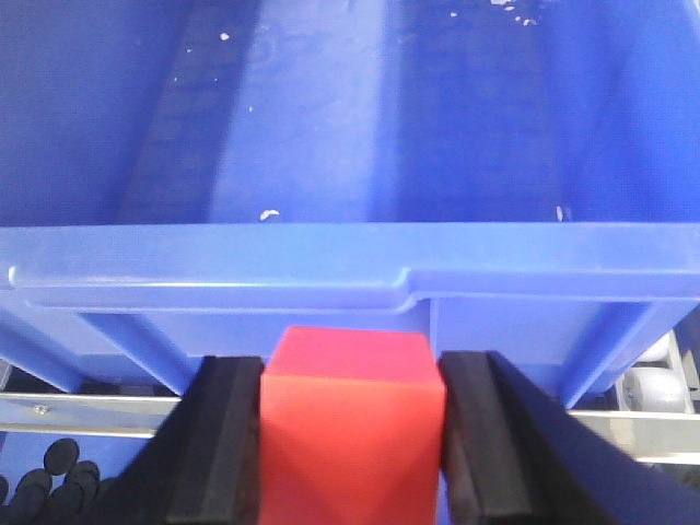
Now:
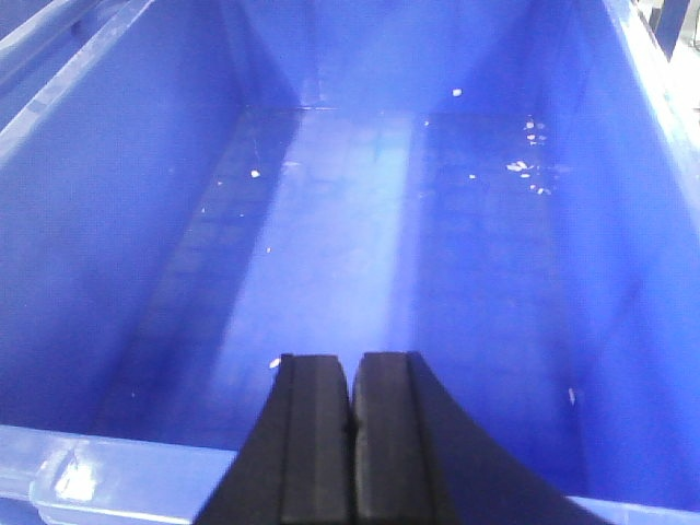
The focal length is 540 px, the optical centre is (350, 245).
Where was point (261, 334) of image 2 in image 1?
[249, 190]
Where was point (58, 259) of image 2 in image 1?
[26, 116]
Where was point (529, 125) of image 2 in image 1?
out of view
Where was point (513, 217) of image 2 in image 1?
[497, 51]
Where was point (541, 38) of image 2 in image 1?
out of view
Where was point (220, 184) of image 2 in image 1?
[190, 50]
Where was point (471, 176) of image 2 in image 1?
[453, 14]
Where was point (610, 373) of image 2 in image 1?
[594, 176]
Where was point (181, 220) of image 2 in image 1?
[153, 89]
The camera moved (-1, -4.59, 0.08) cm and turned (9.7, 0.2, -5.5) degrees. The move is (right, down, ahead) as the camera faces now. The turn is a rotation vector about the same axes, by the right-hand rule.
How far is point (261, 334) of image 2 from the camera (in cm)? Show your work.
In image 1: (249, 190)
Lens distortion: small
With the camera's turn undone = (249, 190) rotated by (-9.7, -0.2, 5.5) degrees = (249, 272)
Parallax in y = 272 - 334 = -62 px
Pixels from centre = 272 - 245 = 27 px
Depth = (focal length · move down - pixels from centre · move ahead) / parallax = (540 · (-4.59) - 27 · 0.08) / (-62) = (-2478.6 - 2.16) / (-62) = -2480.76 / (-62) = 40.0 cm
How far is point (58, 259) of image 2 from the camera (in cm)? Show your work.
In image 1: (26, 116)
Lens distortion: small
With the camera's turn undone = (26, 116) rotated by (-9.7, -0.2, 5.5) degrees = (42, 180)
Parallax in y = 180 - 259 = -79 px
Pixels from centre = 180 - 245 = -65 px
Depth = (focal length · move down - pixels from centre · move ahead) / parallax = (540 · (-4.59) - (-65) · 0.08) / (-79) = (-2478.6 - (-5.2)) / (-79) = -2473.4 / (-79) = 31.3 cm
